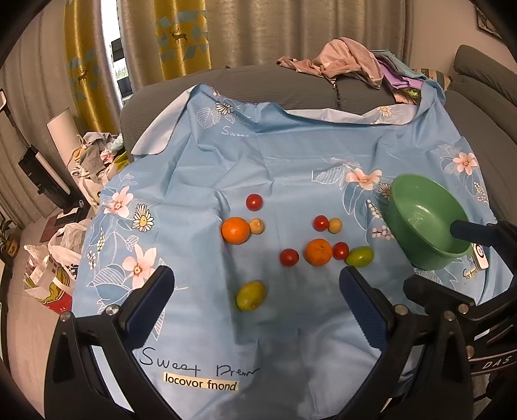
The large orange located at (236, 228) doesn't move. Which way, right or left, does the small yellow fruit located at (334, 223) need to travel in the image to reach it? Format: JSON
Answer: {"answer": "left"}
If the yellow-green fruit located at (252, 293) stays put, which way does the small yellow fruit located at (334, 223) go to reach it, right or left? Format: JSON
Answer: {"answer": "left"}
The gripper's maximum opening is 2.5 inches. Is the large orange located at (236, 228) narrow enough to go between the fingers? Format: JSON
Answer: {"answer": true}
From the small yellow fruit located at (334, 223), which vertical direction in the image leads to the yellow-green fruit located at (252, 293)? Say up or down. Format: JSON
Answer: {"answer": "down"}
